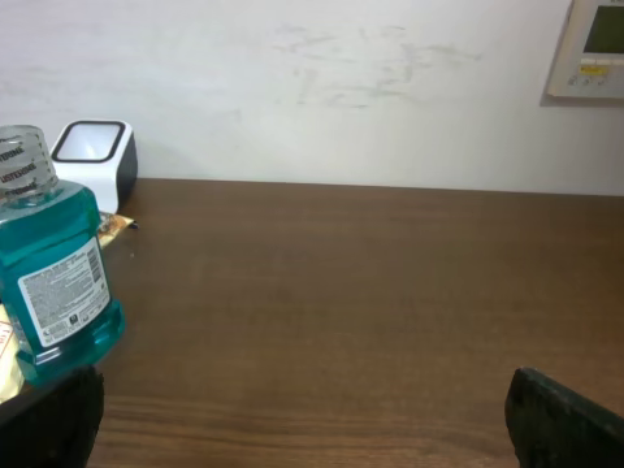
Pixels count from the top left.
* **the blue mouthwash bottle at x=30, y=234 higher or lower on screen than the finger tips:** Higher
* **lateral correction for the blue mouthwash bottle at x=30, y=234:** Left
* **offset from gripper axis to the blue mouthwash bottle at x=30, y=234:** Left by 0.16m, down by 0.03m
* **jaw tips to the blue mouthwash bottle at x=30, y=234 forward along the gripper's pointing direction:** 0.15m
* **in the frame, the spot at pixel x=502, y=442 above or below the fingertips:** Below
